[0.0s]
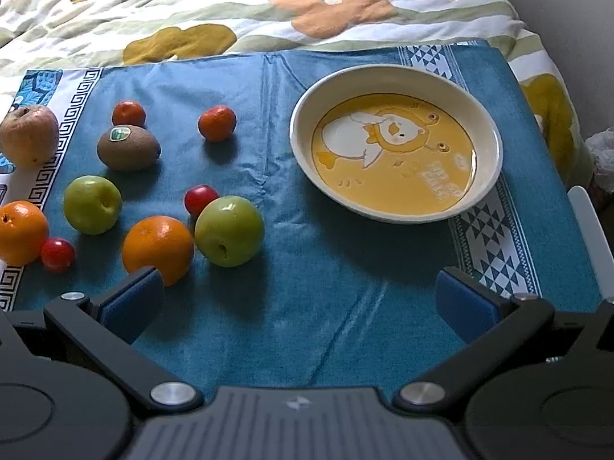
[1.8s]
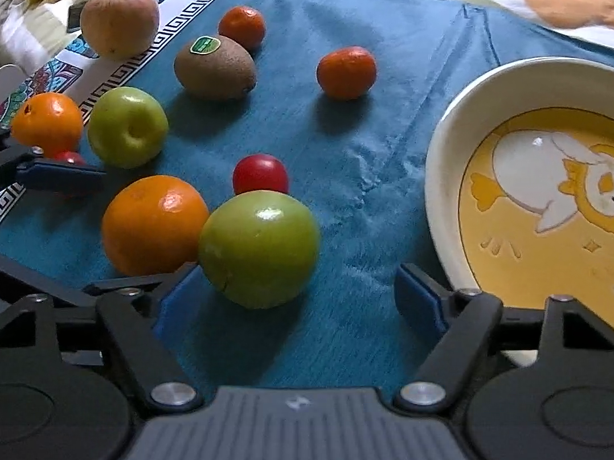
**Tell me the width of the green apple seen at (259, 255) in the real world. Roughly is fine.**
Around 5 cm, I'd say.

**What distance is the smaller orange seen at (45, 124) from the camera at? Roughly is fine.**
Somewhere near 26 cm.

